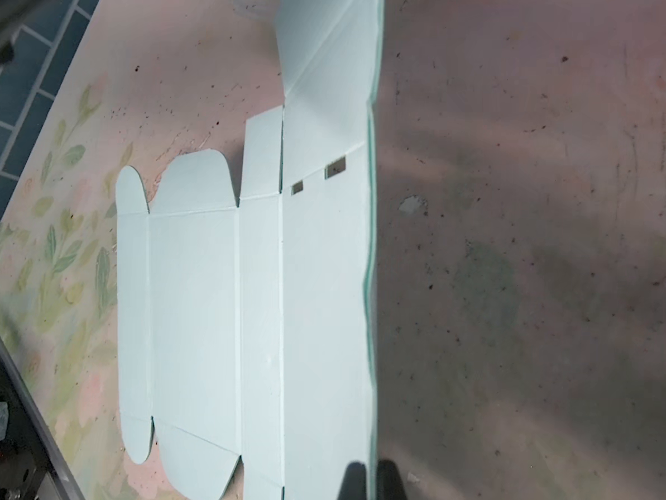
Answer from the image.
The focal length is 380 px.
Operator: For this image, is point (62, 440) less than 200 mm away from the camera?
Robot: no
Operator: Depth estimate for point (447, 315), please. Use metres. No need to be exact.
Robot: 0.19 m
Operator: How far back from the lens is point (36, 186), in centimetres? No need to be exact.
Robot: 53 cm
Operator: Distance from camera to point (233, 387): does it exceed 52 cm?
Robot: no
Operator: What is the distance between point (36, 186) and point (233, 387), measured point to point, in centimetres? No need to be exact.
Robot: 46 cm
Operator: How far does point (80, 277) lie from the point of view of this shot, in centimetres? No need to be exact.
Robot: 41 cm
